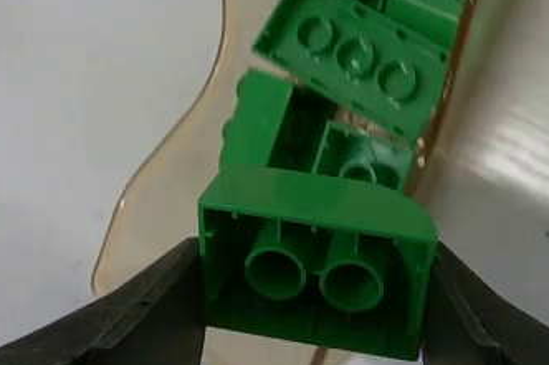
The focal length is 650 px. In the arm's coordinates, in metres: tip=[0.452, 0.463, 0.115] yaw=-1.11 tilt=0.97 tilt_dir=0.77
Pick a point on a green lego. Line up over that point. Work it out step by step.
Green lego: at (315, 260)
Spot straight below the gripper: (313, 255)
Offset right in the picture ≈ 0.007 m
Offset up in the picture ≈ 0.001 m
Picture right, in the arm's axes = (cos(yaw), sin(yaw)) = (cos(-1.11), sin(-1.11)) = (0.445, -0.896)
Picture up, in the arm's axes = (-sin(yaw), cos(yaw)) = (0.896, 0.445)
Move = offset right × picture right + offset up × picture up = 0.007 × (0.445, -0.896) + 0.001 × (0.896, 0.445) = (0.004, -0.006) m
New position = tip + move = (0.452, 0.463) + (0.004, -0.006) = (0.456, 0.457) m
Distance to move = √(0.004² + (-0.006)²) = 0.007 m
Already lined up (within 0.02 m)? 0.007 < 0.02, so yes
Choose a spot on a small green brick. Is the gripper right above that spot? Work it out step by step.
Small green brick: at (351, 152)
Spot straight below the gripper: (313, 255)
Offset right in the picture ≈ -0.018 m (measured in the arm's xy plane; from this camera angle, the point appears right of the landing spot)
Offset up in the picture ≈ 0.028 m
Picture right, in the arm's axes = (cos(yaw), sin(yaw)) = (cos(-1.11), sin(-1.11)) = (0.445, -0.896)
Picture up, in the arm's axes = (-sin(yaw), cos(yaw)) = (0.896, 0.445)
Move = offset right × picture right + offset up × picture up = -0.018 × (0.445, -0.896) + 0.028 × (0.896, 0.445) = (0.017, 0.029) m
New position = tip + move = (0.452, 0.463) + (0.017, 0.029) = (0.469, 0.492) m
Distance to move = √(0.017² + 0.029²) = 0.034 m
Lined up (within 0.02 m)? 0.034 ≥ 0.02, so no
